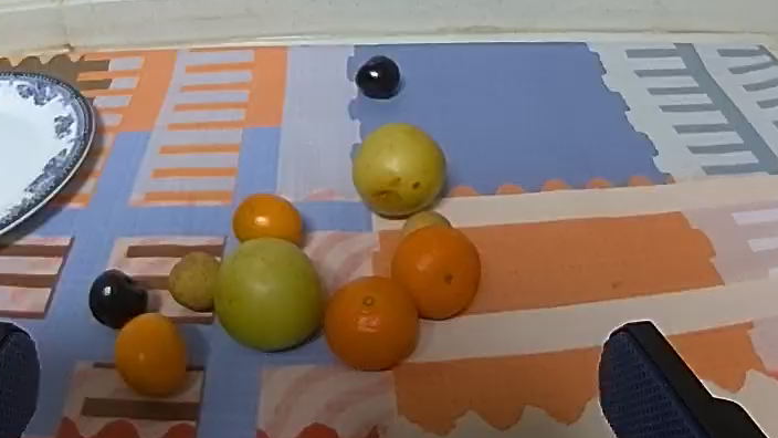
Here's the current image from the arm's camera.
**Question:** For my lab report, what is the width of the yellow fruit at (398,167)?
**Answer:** Roughly 4.8 centimetres.

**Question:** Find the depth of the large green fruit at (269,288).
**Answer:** Roughly 28.0 centimetres.

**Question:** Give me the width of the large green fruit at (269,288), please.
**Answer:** Roughly 4.7 centimetres.

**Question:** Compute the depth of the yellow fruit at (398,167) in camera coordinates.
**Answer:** Roughly 34.5 centimetres.

